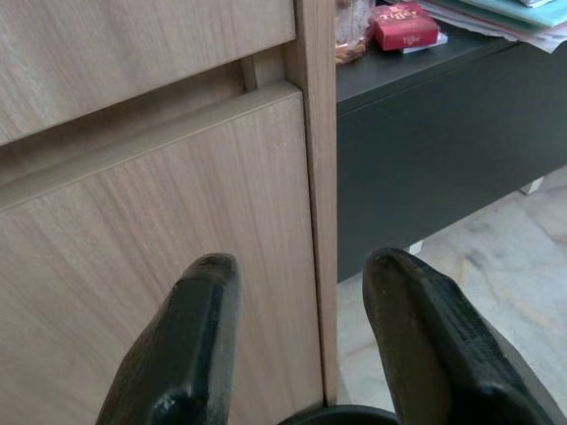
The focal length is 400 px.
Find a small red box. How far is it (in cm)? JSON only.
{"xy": [405, 25], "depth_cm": 49.6}
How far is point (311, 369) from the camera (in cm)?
43.9
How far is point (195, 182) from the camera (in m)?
0.199
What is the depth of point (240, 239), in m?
0.243
